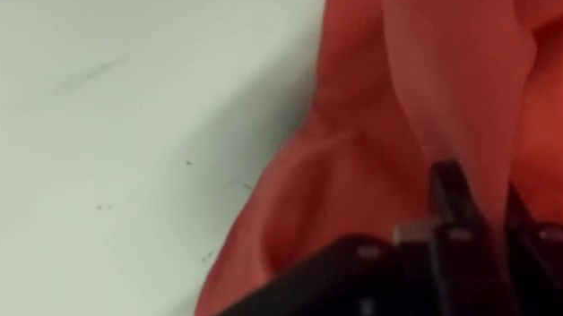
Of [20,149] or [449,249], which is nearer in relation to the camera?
[449,249]

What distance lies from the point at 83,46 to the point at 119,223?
0.102m

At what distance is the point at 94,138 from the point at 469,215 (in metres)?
0.196

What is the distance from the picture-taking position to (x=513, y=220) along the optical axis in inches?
5.30

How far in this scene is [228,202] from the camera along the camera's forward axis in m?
0.302

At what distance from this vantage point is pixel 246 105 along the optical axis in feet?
0.853

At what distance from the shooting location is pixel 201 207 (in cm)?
30.8

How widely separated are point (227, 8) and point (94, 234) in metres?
0.157

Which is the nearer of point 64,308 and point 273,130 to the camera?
point 273,130

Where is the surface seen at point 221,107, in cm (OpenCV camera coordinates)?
(-2.3, -2.0, 26.4)

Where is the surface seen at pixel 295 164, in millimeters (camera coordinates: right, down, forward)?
(5, 2, 219)

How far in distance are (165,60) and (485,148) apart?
0.451 ft

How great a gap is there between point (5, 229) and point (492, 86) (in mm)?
271

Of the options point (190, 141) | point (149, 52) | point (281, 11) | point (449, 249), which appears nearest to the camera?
point (449, 249)

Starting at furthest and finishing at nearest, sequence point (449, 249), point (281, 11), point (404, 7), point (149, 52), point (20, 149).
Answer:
point (20, 149) → point (149, 52) → point (281, 11) → point (404, 7) → point (449, 249)

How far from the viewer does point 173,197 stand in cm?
30.7

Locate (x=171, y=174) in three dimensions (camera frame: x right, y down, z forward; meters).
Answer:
(-0.048, 0.007, 0.296)

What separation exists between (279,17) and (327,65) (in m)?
0.024

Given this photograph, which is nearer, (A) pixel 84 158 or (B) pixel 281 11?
(B) pixel 281 11

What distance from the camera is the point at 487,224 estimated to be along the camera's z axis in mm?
135

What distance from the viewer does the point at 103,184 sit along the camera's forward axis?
1.018 feet

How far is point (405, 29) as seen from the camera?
0.587 ft

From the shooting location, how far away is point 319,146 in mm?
222
